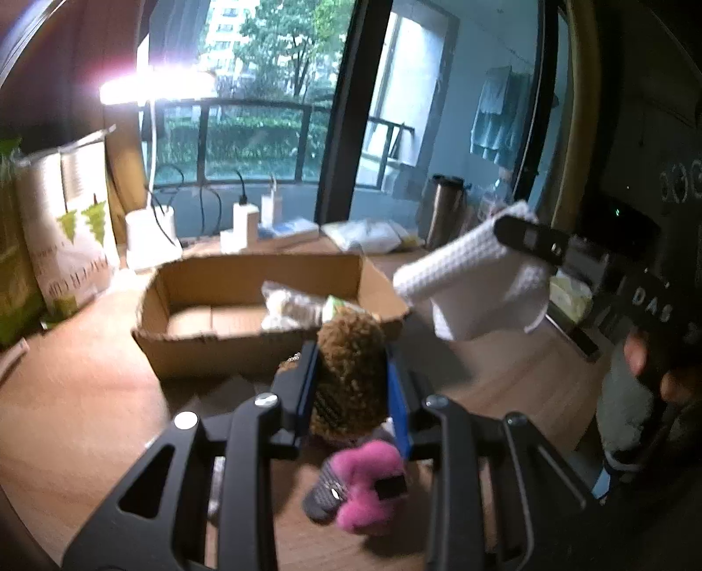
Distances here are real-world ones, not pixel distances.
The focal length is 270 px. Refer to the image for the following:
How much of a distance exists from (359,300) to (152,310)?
0.260 meters

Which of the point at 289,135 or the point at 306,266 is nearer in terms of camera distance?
the point at 306,266

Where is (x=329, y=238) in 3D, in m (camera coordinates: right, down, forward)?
(-0.039, -0.091, 0.547)

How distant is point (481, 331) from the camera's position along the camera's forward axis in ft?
0.518

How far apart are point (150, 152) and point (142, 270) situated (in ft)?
0.703

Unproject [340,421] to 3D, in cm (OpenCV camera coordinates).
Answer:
(-0.4, 6.4, 11.2)

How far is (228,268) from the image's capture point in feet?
0.969

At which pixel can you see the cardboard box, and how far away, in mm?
(258, 304), 326 mm

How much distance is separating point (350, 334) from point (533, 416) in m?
0.285

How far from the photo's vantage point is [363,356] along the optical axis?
108mm

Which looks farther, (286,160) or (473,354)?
(286,160)

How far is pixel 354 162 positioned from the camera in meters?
0.594

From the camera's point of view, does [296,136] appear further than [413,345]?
Yes

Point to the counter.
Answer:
(88,395)

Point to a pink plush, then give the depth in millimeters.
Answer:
(373, 483), 139 millimeters

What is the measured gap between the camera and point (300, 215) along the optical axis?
2.237ft

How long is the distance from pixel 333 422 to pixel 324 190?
60.0cm

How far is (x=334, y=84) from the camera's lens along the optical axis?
514 mm

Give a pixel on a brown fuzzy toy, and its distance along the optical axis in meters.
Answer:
[351,352], 0.108 meters

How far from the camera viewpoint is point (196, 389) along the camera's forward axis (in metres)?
0.207

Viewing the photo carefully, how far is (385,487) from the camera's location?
0.454ft
